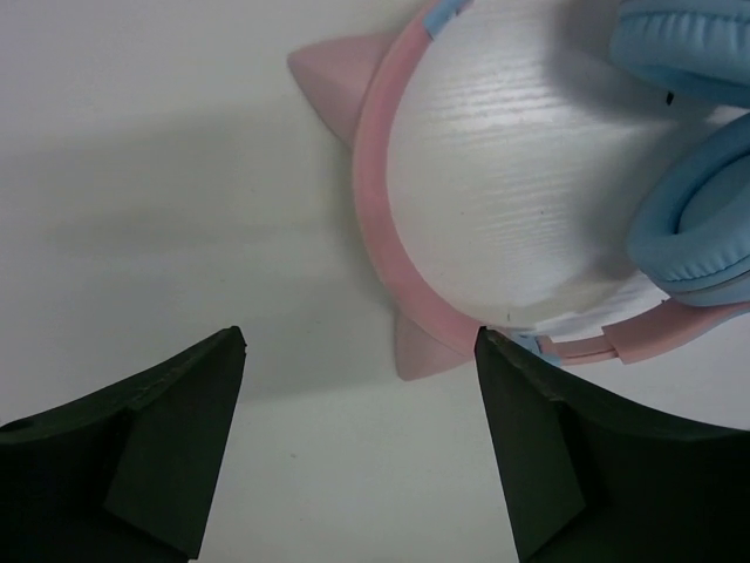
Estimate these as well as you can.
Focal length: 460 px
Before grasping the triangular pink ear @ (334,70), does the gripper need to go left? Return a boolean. true
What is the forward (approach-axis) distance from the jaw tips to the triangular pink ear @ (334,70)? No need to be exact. 5 inches
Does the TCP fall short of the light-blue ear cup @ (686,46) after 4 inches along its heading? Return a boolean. false
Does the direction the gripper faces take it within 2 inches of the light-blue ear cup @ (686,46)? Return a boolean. false
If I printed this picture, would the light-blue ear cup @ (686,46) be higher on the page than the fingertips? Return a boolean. true
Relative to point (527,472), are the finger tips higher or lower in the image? higher
